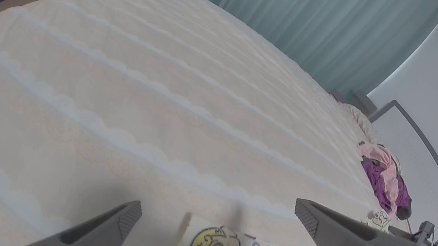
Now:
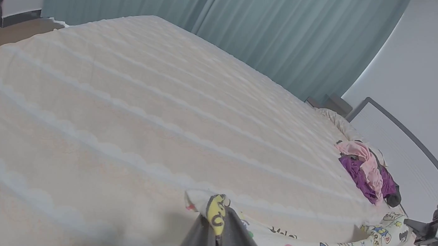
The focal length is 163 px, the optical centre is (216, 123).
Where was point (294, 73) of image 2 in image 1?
[322, 62]
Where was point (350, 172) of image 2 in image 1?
[370, 179]
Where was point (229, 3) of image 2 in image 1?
out of view
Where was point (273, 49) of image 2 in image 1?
[304, 34]
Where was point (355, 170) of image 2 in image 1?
[375, 176]
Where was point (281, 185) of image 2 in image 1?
[313, 190]
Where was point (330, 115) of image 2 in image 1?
[354, 112]
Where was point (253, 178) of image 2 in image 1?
[288, 182]
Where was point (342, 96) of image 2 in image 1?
[368, 95]
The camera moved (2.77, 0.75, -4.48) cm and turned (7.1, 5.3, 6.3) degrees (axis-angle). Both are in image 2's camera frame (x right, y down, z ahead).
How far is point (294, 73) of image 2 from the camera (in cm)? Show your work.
Match in image 1: (322, 62)
Lens distortion: too large to triangulate
Depth by eye: about 149.4 cm
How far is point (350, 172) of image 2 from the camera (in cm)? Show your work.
Match in image 1: (370, 179)
Lens distortion: too large to triangulate
Depth by eye: about 53.2 cm
